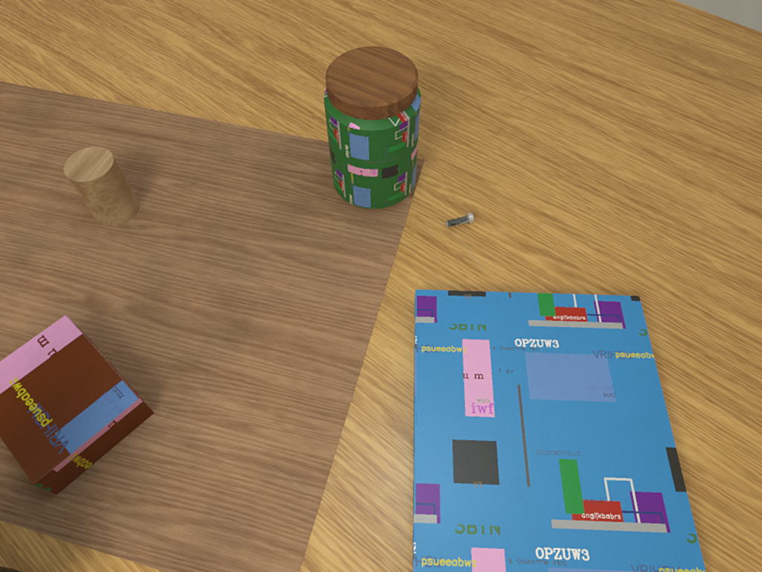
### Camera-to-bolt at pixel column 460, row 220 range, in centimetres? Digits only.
45.5

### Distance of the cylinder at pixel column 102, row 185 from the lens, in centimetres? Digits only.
42.5

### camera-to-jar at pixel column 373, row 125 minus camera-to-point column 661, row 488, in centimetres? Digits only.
5.6

